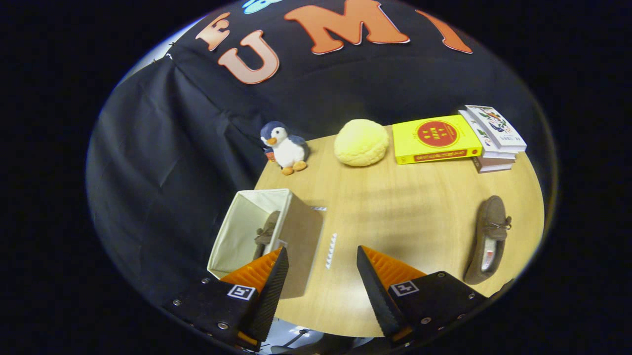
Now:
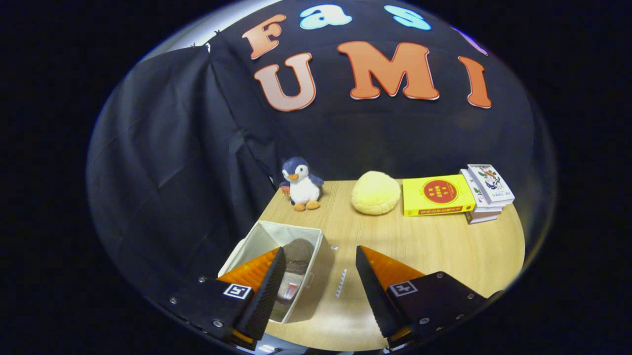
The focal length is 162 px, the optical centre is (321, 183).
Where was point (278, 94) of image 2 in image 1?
[245, 71]
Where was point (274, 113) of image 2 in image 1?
[249, 88]
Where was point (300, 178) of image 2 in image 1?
[279, 141]
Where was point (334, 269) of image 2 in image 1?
[322, 235]
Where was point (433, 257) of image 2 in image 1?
[438, 211]
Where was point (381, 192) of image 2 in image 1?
[364, 138]
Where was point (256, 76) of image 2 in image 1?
[219, 62]
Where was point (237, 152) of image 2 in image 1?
[225, 132]
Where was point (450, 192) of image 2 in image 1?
[448, 133]
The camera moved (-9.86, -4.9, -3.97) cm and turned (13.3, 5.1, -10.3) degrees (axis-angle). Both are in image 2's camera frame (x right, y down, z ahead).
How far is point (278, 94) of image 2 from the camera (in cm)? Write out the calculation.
In image 1: (245, 71)
Lens distortion: too large to triangulate
Depth by eye ≈ 67.2 cm
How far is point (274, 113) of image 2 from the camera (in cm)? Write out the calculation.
In image 1: (249, 88)
Lens distortion: too large to triangulate
Depth by eye ≈ 77.0 cm
